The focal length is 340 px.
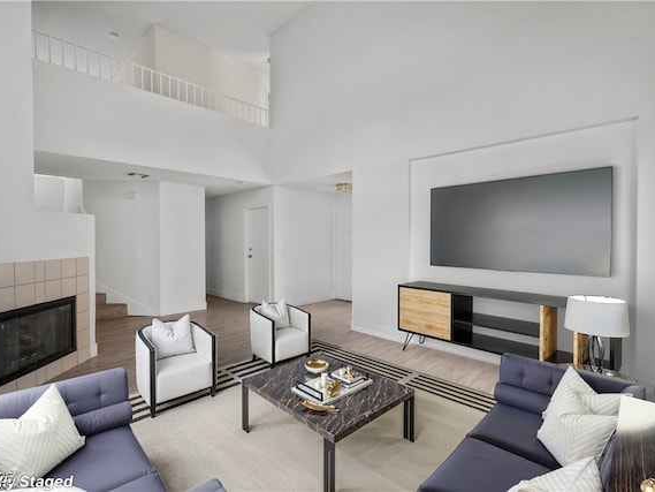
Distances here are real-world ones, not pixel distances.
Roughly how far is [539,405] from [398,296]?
2301 mm

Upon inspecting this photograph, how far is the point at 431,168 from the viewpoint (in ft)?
14.5

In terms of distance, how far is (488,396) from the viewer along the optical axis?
3.04 meters

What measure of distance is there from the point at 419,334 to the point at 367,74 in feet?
12.0

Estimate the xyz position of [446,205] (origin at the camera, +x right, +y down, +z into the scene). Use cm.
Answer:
(145, -49, 421)

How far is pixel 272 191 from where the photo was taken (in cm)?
643

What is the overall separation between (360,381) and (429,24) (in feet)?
14.0

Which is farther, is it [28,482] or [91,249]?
[91,249]

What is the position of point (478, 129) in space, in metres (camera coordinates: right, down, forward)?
(1.70, -1.31, 3.89)

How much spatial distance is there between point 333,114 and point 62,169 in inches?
159

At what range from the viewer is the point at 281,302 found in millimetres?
3984

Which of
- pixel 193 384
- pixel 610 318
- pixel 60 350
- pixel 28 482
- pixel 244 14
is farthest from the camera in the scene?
pixel 244 14

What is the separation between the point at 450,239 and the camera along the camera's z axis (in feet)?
13.8

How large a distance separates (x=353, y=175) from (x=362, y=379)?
334 centimetres

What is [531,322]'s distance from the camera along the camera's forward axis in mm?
3691

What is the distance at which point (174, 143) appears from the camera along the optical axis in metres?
4.97

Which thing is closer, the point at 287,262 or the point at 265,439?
the point at 265,439

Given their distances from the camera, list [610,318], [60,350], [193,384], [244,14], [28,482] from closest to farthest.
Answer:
1. [28,482]
2. [610,318]
3. [193,384]
4. [60,350]
5. [244,14]

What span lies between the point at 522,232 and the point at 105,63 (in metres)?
8.41

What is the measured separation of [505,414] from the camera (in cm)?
205

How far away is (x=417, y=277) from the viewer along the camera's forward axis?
460 cm

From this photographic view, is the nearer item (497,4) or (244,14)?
(497,4)

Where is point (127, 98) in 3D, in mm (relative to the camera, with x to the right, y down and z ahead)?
(-2712, -1991, 4498)
